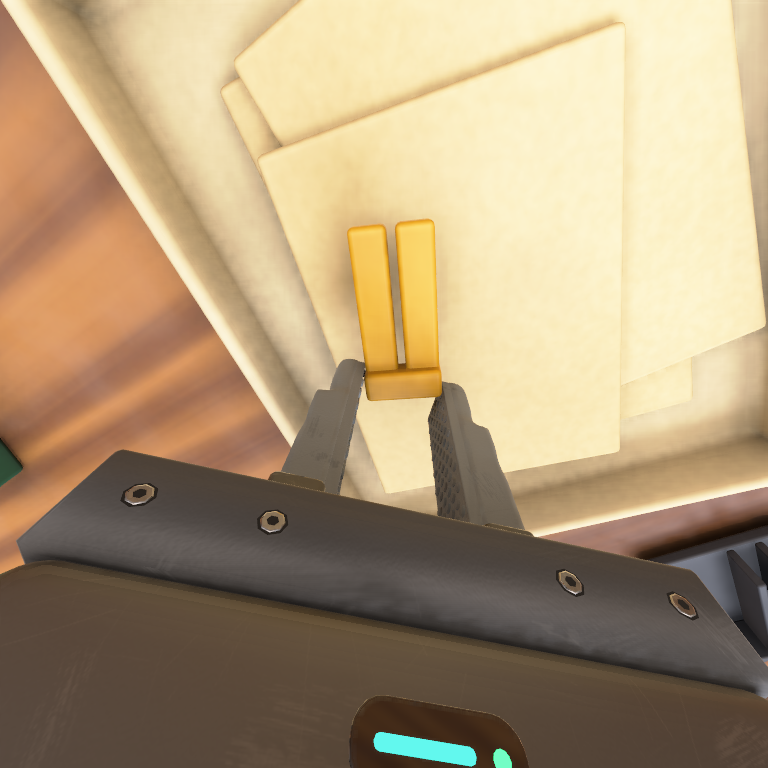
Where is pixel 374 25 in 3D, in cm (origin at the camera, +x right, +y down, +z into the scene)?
(-0.3, -12.8, 12.7)

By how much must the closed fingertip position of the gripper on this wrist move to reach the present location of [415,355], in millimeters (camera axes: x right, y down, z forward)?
(6, -14, -17)

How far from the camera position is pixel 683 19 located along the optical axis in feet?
0.403

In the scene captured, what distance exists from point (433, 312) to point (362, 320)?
0.026m

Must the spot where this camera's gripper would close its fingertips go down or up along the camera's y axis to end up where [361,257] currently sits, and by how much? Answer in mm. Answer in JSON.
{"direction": "up", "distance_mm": 46}

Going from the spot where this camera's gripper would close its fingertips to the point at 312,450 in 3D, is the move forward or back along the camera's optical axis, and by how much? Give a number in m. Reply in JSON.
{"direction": "back", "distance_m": 0.061}

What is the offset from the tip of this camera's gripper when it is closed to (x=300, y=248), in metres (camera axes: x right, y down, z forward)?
(-0.043, -0.063, 0.006)

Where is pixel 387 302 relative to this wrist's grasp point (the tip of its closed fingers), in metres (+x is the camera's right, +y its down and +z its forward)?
(-0.005, -0.032, -0.026)

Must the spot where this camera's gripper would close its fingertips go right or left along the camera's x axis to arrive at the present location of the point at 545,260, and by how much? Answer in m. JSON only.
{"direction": "right", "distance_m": 0.065}

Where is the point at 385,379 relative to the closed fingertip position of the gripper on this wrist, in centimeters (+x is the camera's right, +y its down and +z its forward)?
(-0.5, -0.5, -1.6)

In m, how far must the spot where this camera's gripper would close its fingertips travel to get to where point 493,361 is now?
0.058

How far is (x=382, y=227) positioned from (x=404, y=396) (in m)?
0.061

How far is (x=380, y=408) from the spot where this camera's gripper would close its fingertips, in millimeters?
45

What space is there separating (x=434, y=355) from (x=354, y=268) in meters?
0.043

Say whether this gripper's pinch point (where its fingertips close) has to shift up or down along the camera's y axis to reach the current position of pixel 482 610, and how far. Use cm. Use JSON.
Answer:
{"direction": "down", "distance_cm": 3.0}

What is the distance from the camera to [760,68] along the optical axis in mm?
138

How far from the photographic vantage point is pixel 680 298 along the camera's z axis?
0.547 feet

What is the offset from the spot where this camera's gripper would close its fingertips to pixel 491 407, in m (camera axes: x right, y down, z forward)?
(0.052, 0.009, 0.039)

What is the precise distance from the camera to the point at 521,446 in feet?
0.666

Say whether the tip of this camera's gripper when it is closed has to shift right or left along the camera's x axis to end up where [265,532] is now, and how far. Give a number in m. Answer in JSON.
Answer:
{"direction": "left", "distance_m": 0.024}
